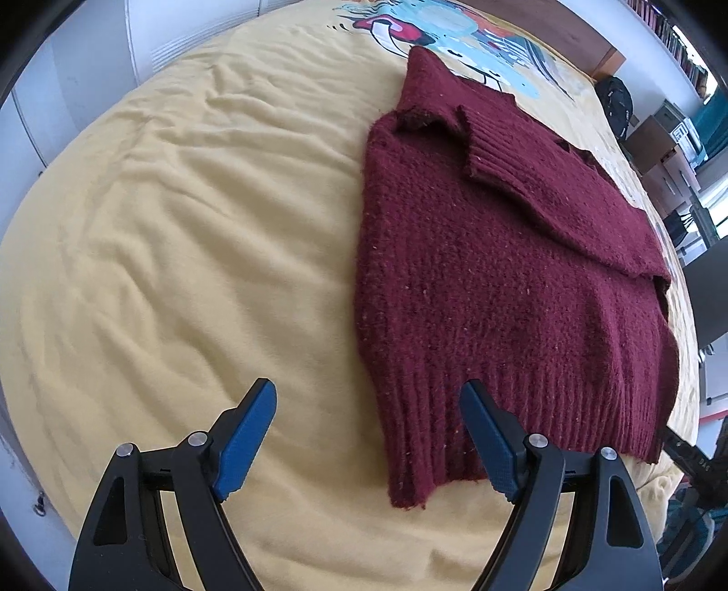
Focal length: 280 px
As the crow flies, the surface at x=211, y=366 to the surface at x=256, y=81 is 30.3 cm.
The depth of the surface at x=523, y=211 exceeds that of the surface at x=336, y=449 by 6.3 cm.
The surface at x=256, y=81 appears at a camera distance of 22.0 cm.
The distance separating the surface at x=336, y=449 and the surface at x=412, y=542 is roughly 8.2 cm.
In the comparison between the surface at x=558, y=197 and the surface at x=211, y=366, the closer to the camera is the surface at x=211, y=366.
